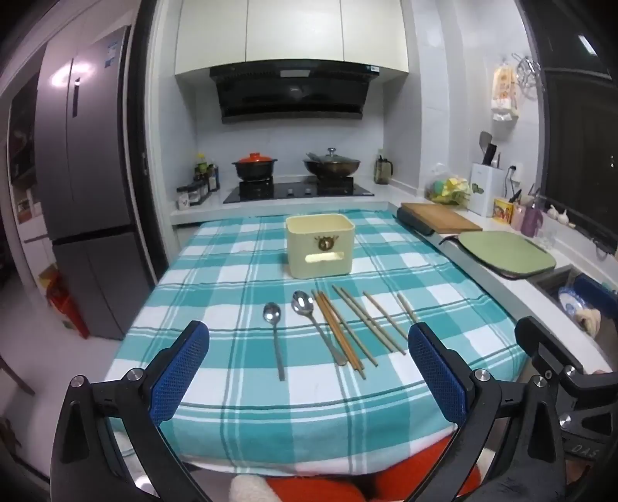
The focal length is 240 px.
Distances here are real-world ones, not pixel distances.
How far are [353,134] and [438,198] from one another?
2.448ft

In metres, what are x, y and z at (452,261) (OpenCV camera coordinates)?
(0.448, 0.018, 0.637)

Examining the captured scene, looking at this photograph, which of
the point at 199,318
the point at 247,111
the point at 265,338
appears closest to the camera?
the point at 265,338

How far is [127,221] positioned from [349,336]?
107.2cm

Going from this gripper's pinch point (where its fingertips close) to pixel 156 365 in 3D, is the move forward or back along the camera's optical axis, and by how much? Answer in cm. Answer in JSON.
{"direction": "back", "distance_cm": 6.3}

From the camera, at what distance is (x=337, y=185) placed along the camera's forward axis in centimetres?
125.4

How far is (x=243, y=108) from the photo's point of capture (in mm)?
1174

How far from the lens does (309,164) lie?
1.194m

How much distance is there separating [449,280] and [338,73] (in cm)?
115.0

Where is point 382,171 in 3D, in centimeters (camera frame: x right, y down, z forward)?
(49.2, -54.6, 143.1)

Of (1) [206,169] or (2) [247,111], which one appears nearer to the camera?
(2) [247,111]

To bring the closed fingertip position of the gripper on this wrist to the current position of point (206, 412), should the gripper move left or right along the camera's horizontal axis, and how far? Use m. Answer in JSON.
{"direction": "left", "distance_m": 0.142}

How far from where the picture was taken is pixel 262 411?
0.906ft

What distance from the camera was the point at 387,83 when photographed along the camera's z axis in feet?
3.954

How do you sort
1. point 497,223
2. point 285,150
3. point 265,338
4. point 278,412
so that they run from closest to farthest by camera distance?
point 278,412, point 265,338, point 497,223, point 285,150

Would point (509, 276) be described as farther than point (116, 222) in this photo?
No

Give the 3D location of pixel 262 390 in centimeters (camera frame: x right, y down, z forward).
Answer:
(-6.6, 20.0, 30.9)

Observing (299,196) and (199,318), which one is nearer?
(199,318)

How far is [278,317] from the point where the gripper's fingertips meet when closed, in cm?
34.1

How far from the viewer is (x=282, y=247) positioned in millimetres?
757

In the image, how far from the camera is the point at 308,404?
288 mm

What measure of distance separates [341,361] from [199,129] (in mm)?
1552

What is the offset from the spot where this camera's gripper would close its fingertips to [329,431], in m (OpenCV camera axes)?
(0.031, 0.199, 0.124)

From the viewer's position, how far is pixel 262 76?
3.283 ft

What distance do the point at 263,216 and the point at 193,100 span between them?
96.3cm

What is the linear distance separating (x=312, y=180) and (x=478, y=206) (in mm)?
1016

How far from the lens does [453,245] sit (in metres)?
0.613
